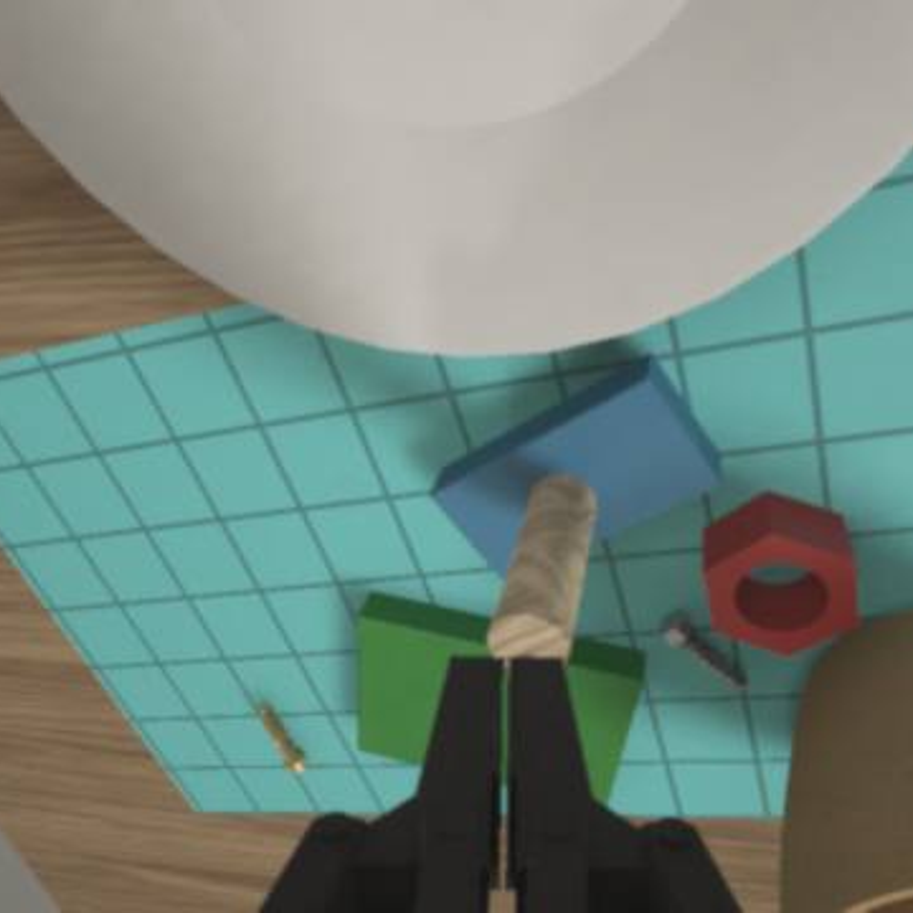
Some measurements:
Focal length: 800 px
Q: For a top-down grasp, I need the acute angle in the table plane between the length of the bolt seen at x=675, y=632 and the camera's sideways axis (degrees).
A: 39°
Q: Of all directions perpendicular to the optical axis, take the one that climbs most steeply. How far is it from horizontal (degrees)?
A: 36°
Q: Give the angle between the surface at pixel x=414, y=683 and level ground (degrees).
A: 0°
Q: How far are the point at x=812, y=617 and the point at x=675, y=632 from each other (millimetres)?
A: 42 millimeters
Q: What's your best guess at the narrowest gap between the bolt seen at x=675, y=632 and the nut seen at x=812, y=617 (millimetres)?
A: 13 millimeters
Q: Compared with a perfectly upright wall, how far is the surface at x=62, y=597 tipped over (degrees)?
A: 90°
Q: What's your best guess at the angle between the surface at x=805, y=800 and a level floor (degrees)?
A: 83°
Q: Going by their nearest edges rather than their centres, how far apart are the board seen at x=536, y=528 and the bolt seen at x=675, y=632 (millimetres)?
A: 43 millimeters
